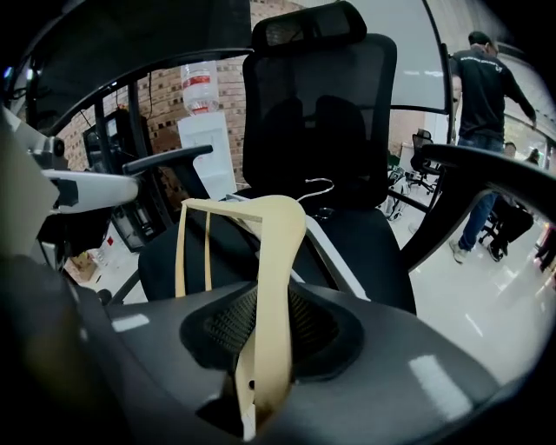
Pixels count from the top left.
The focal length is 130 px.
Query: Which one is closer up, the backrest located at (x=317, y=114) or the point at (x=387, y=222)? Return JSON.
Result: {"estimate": "point at (x=387, y=222)"}
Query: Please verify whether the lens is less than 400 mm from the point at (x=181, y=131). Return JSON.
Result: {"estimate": false}
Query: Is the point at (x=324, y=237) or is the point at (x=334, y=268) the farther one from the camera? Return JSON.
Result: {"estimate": "point at (x=324, y=237)"}
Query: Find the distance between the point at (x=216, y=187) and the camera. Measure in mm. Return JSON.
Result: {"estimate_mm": 807}
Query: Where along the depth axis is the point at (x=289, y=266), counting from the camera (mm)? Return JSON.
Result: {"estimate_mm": 102}
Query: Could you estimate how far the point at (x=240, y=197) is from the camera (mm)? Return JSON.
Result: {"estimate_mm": 343}
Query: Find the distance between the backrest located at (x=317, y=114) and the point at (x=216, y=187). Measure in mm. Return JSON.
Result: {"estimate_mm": 725}
